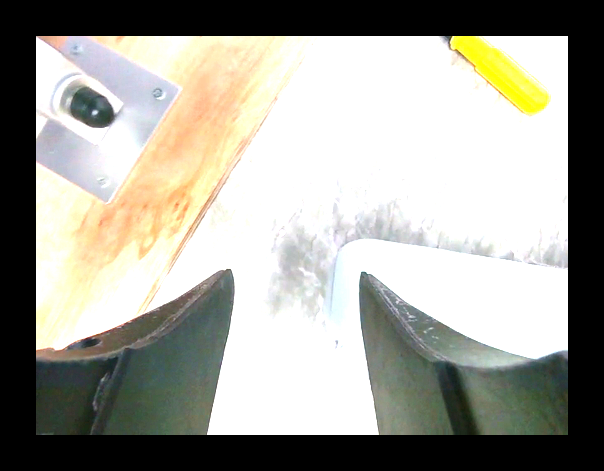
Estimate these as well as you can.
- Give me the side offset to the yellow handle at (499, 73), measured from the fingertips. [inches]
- right 5.5 inches
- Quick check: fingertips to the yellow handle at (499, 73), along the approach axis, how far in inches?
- around 6.9 inches
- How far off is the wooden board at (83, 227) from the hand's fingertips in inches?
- around 7.4 inches
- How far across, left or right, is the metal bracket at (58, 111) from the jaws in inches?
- left 5.7 inches
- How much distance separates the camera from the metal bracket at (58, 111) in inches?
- around 8.4 inches
